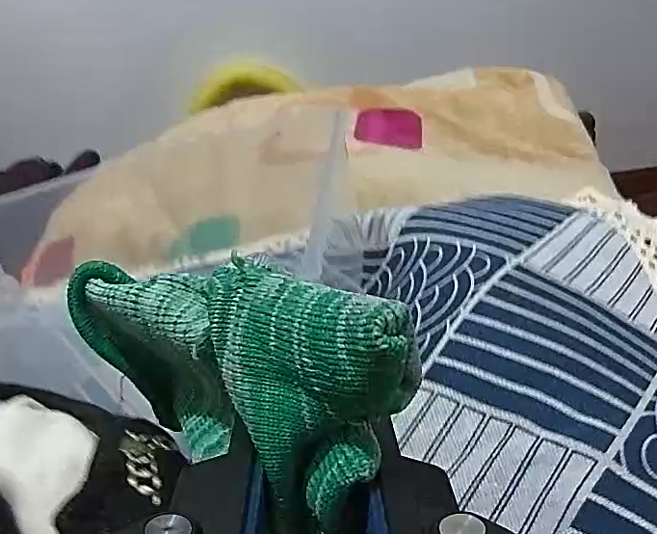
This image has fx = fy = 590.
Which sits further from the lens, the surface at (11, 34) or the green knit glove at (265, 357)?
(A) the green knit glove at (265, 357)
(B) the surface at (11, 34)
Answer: (B) the surface at (11, 34)
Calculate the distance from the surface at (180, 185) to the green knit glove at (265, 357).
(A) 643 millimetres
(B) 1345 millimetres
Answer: (A) 643 millimetres
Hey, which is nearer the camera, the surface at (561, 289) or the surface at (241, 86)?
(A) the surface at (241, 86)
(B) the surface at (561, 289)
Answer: (B) the surface at (561, 289)
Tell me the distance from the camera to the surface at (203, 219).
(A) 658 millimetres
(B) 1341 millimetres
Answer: (A) 658 millimetres
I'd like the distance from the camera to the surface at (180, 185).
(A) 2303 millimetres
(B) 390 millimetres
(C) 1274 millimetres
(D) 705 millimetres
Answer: (D) 705 millimetres
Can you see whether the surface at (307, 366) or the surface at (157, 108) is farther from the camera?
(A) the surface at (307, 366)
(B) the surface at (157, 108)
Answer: (B) the surface at (157, 108)
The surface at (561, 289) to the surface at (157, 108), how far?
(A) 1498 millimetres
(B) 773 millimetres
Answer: (A) 1498 millimetres
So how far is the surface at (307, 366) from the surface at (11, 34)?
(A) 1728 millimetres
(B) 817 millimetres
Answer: (A) 1728 millimetres
